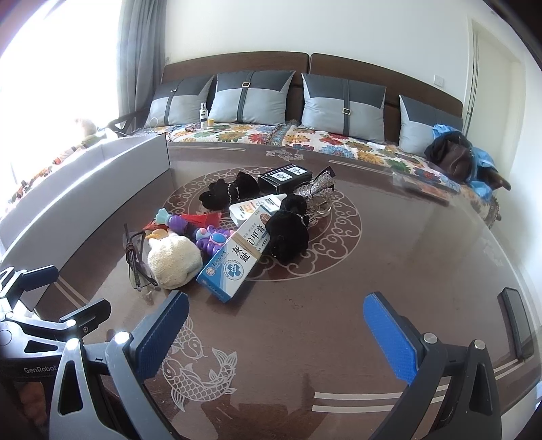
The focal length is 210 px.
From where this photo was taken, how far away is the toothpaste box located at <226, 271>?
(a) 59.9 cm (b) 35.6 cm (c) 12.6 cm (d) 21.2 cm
d
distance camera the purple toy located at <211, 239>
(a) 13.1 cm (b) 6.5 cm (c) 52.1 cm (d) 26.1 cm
d
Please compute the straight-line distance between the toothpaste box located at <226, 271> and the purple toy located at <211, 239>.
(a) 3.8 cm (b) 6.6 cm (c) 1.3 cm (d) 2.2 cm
b
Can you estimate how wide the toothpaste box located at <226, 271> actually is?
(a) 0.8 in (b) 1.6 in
b
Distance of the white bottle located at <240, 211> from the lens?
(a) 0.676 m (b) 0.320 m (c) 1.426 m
b
